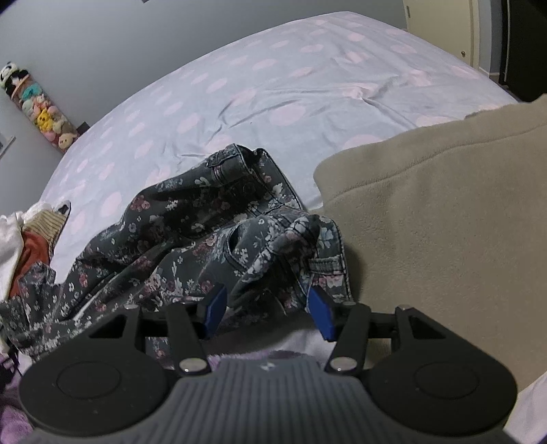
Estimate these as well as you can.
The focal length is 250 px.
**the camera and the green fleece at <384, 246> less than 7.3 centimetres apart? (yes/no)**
not in this picture

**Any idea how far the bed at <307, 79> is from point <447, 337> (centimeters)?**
about 54.0 centimetres

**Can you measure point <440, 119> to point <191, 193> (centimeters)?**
about 38.8 centimetres

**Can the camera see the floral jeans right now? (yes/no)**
yes

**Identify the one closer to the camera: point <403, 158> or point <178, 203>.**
point <403, 158>

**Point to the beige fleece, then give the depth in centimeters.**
<444, 222>, 16.9 centimetres

